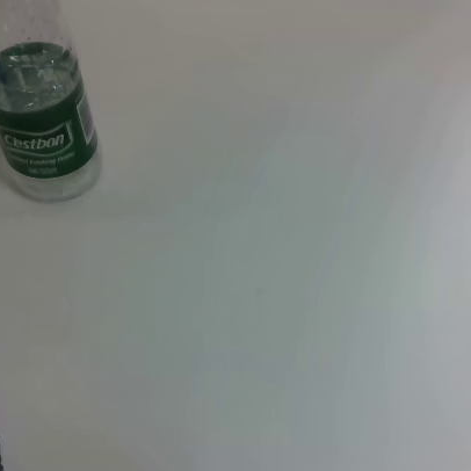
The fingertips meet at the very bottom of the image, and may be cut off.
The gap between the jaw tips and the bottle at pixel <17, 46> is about 30.9 cm.
